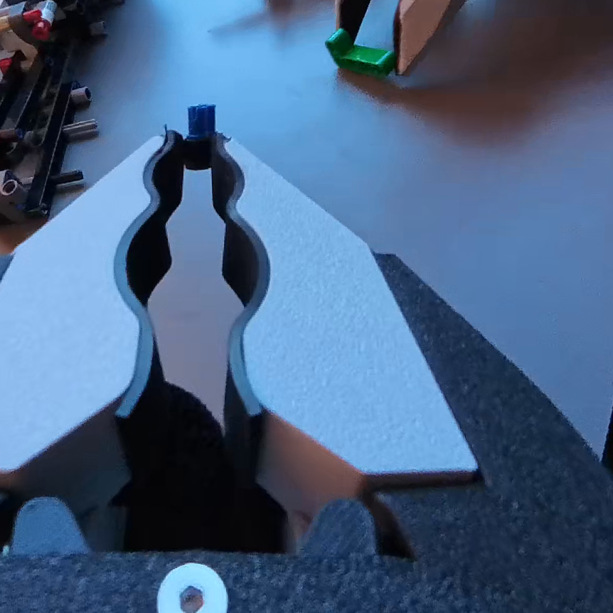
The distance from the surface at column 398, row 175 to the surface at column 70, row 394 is 163 millimetres.
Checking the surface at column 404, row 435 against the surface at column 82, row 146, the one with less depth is the surface at column 404, row 435.
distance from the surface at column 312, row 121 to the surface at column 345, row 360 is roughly 168 millimetres
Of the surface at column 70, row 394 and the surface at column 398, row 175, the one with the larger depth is the surface at column 398, row 175.
